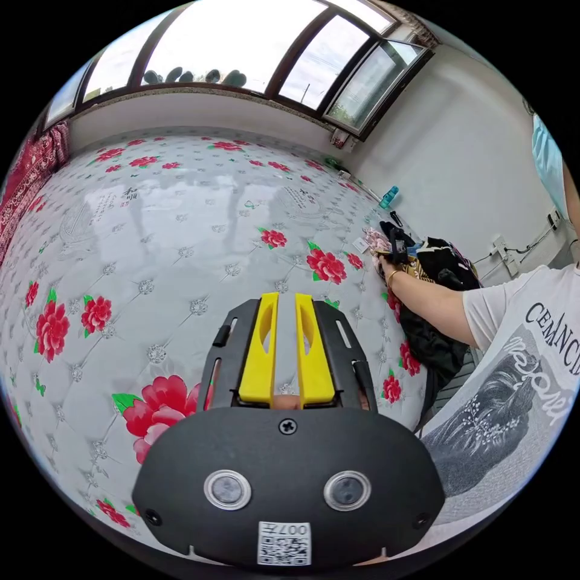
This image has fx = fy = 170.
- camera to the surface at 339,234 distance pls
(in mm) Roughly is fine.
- About 696 millimeters.
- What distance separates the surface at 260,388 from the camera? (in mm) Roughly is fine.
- About 63 millimeters.
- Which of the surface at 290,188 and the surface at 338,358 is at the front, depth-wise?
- The surface at 338,358.
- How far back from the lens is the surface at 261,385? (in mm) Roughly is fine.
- About 65 millimeters.
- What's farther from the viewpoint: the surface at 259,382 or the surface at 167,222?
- The surface at 167,222.
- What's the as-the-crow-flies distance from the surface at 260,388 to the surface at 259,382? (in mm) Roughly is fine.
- About 3 millimeters.
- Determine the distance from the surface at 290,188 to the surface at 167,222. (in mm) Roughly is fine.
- About 611 millimeters.
